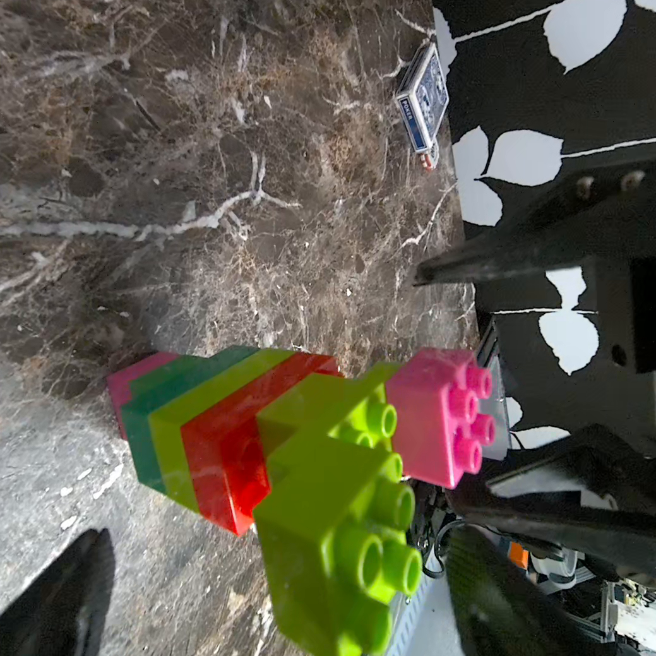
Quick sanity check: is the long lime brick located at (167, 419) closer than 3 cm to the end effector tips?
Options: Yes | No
No
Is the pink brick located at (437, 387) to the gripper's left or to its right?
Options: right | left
right
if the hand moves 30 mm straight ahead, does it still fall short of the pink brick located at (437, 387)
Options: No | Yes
Yes
